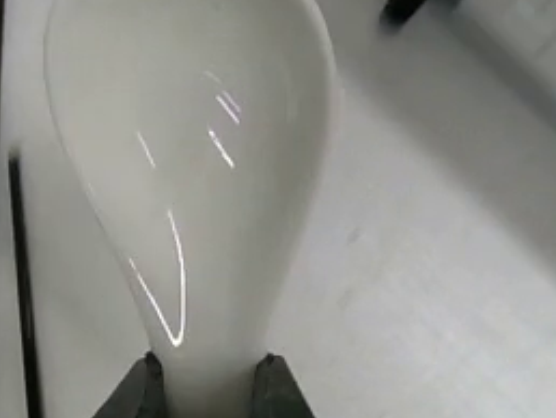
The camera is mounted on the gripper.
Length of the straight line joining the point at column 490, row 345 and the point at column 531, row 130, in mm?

71mm

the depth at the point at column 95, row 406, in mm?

259mm

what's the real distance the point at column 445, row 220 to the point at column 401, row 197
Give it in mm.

16mm

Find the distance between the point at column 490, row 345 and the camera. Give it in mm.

271mm

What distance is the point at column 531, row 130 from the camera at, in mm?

282mm

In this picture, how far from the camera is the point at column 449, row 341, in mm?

270mm

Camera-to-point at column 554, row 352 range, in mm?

273mm

